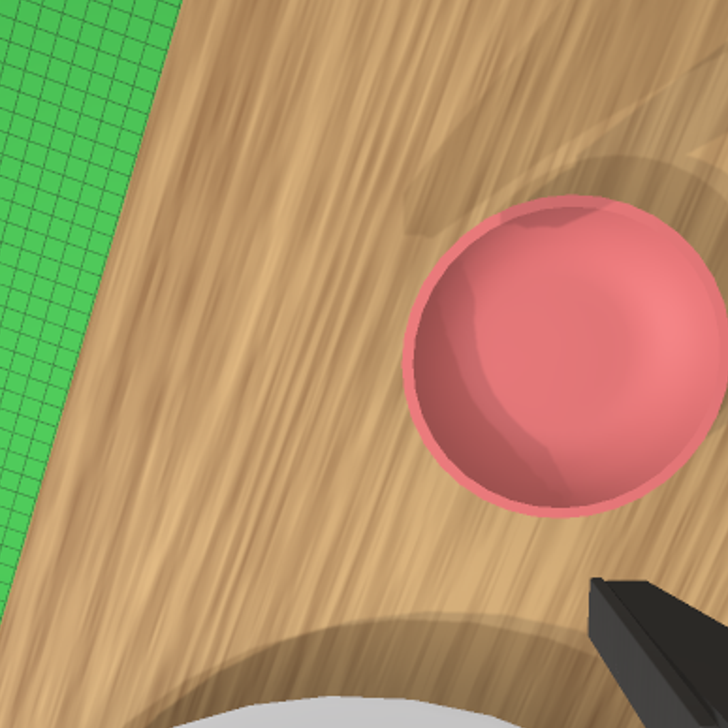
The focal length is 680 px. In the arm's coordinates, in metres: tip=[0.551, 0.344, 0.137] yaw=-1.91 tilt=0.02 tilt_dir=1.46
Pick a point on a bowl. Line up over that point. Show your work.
Bowl: at (567, 356)
Going straight down, the gripper lands at: (305, 435)
Offset right in the image ≈ 0.076 m
Offset up in the image ≈ 0.024 m
Image right, in the arm's axes = (cos(yaw), sin(yaw)) = (cos(-1.91), sin(-1.91)) = (-0.333, -0.943)
Image up, in the arm's axes = (-sin(yaw), cos(yaw)) = (0.943, -0.333)
Move = offset right × image right + offset up × image up = 0.076 × (-0.333, -0.943) + 0.024 × (0.943, -0.333) = (-0.003, -0.080) m
Target = tip + move = (0.551, 0.344) + (-0.003, -0.080) = (0.548, 0.264) m
Length of the move = √((-0.003)² + (-0.080)²) = 0.080 m
Lined up already (within 0.02 m)? 0.080 ≥ 0.02, so no
